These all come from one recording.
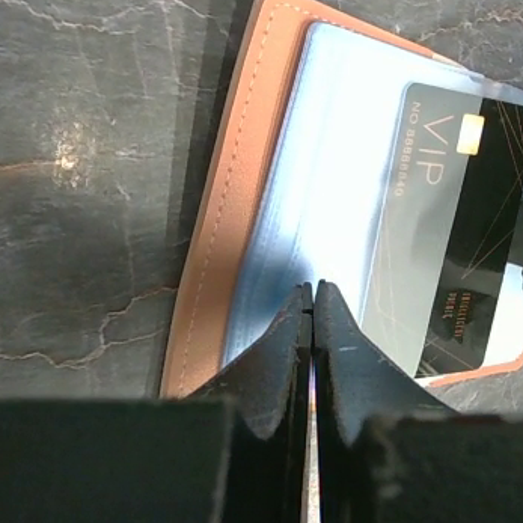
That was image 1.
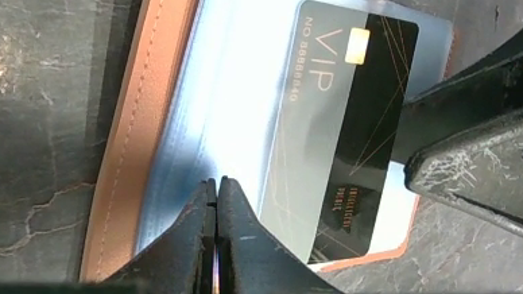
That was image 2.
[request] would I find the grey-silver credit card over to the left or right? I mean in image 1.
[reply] right
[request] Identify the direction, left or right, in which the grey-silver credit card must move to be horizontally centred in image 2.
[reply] left
